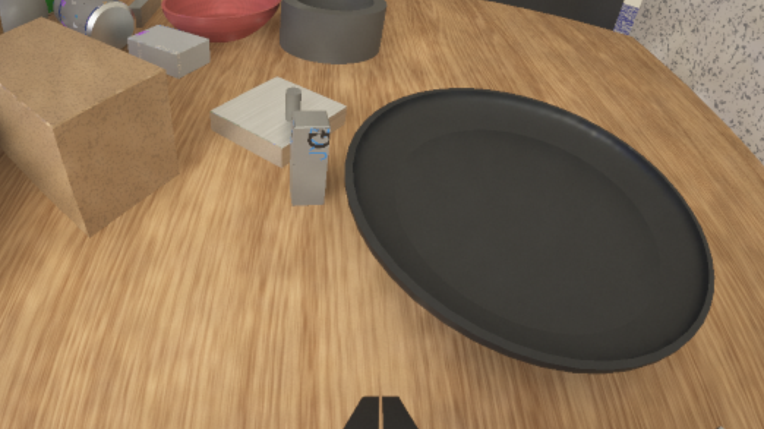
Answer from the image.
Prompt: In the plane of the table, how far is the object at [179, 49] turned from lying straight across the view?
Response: 27°

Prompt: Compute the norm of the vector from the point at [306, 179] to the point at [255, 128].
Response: 6.5 centimeters

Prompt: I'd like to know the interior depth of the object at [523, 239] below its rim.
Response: 1.9 centimeters

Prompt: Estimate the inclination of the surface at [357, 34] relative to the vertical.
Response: 0°

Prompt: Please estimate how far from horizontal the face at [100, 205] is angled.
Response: 90°

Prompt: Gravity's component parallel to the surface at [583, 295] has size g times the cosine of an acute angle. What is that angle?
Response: 90°

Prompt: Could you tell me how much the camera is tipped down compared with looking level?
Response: 43°

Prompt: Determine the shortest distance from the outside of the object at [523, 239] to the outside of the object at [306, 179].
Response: 1.0 centimeters

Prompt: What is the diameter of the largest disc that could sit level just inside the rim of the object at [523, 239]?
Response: 24.1 centimeters

